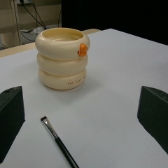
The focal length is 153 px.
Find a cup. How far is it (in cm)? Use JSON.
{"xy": [63, 59], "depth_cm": 26.2}
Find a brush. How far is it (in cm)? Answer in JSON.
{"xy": [59, 142], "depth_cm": 20.8}
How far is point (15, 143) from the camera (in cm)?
20.6
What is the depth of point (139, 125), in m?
0.243
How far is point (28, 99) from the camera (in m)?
0.278
